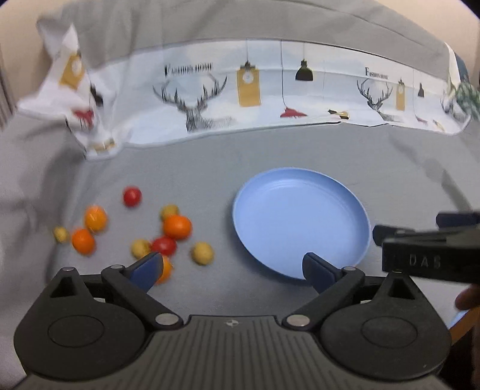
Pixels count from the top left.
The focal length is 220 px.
Taking the red tomato located at (164, 245) as the fixed target, in which direction, right or left, must the blue plate located at (289, 213) travel within the frame?
left
To put the small yellow fruit located at (202, 253) where the blue plate located at (289, 213) is, should it go right or left in the photo?
right
Compared with 4 cm, is the small yellow fruit located at (202, 253) narrower? Return a boolean.
true
